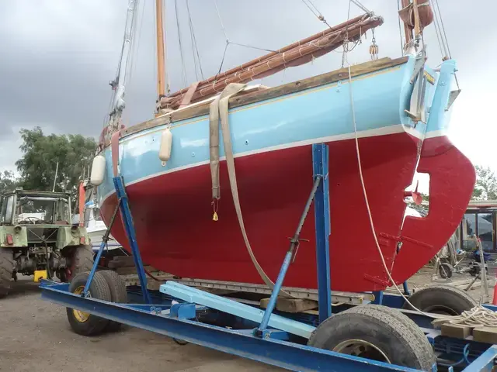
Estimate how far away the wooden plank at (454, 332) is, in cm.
275.2
